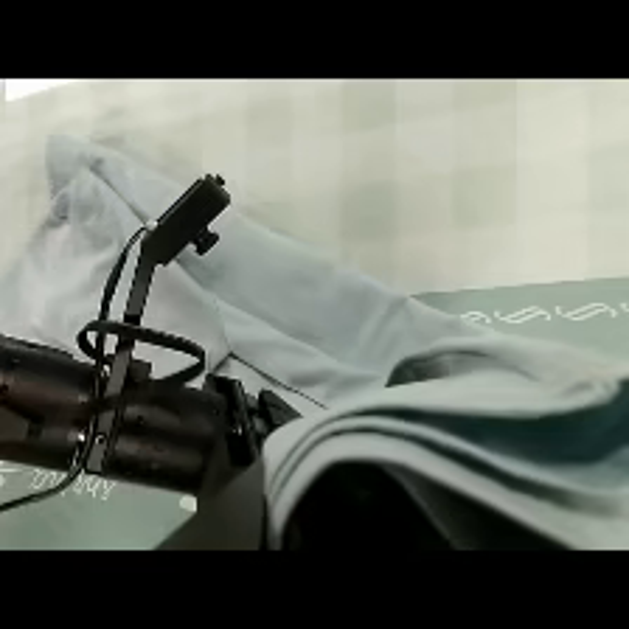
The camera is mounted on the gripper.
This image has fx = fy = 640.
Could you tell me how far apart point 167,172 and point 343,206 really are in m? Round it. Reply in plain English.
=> From point 167,172 to point 343,206 it is 0.16 metres.
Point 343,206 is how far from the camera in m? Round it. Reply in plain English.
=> Seen from the camera, point 343,206 lies at a depth of 0.46 metres.
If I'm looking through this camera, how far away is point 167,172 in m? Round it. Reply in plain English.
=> The scene depth at point 167,172 is 0.53 metres.
